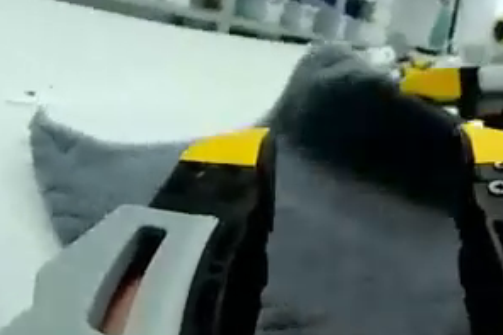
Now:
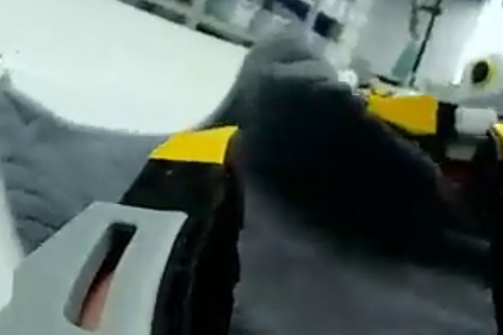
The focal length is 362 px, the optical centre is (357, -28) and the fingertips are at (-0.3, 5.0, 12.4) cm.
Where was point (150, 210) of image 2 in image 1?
[180, 214]
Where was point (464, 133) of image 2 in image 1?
[488, 91]
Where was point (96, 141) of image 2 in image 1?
[132, 158]
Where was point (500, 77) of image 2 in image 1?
out of view
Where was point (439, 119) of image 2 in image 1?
[462, 84]
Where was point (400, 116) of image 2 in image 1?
[428, 87]
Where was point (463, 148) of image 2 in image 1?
[492, 102]
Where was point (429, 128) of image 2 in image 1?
[455, 93]
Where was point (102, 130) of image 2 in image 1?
[139, 145]
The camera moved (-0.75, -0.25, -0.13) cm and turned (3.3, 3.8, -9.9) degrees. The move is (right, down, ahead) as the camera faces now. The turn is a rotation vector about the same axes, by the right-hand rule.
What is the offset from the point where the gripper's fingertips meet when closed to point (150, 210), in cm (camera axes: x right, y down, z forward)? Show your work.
Same point in image 1: (180, 214)
Lens distortion: large, but it mostly cancels out here
With the camera's turn undone = (180, 214) rotated by (-3.3, -3.8, 9.9) degrees = (97, 216)
Shift in x = 97 - 150 = -53 px
Pixels from centre = 97 - 357 = -260 px
Depth = (focal length · move right - pixels from centre · move ahead) / shift = (362 · (-0.75) - (-260) · (-0.13)) / (-53) = (-271.5 - 33.8) / (-53) = -305.3 / (-53) = 5.8 cm
Right of the camera ≈ -4.6 cm
Down from the camera ≈ 5.3 cm
Offset = (right, down, depth) - fingertips = (-4.6, 5.3, 5.8) - (-0.3, 5.0, 12.4) = (-4.3, 0.3, -6.6) cm
If I closed now, would that point be between the fingertips? no
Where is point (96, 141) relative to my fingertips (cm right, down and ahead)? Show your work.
Same point in image 1: (132, 158)
Lens distortion: too large to triangulate
Depth by eye ≈ 18.9 cm
Right of the camera ≈ -19.1 cm
Down from the camera ≈ 12.3 cm
Offset = (right, down, depth) - fingertips = (-19.1, 12.3, 18.9) - (-0.3, 5.0, 12.4) = (-18.8, 7.3, 6.5) cm
If I closed now, would that point be between the fingertips? no
